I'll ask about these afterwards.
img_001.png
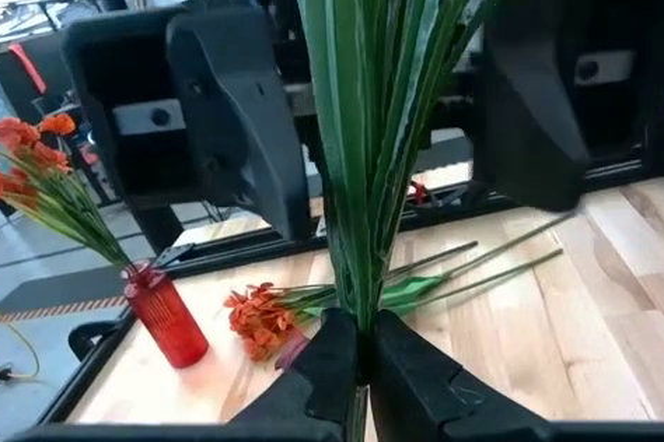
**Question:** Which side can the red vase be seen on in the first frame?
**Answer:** left

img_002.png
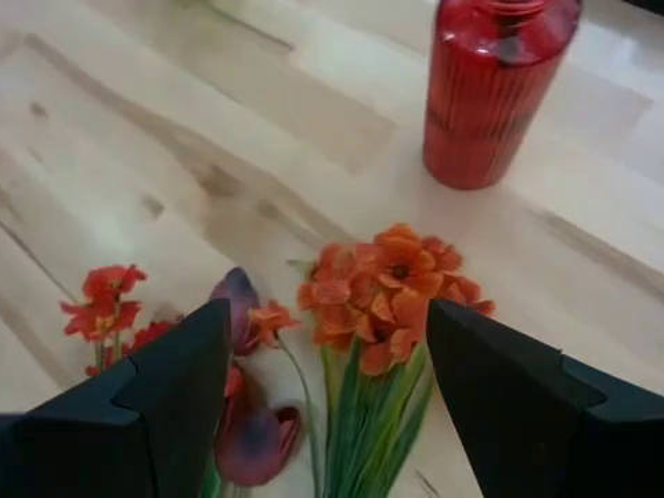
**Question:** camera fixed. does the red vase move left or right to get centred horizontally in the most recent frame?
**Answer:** left

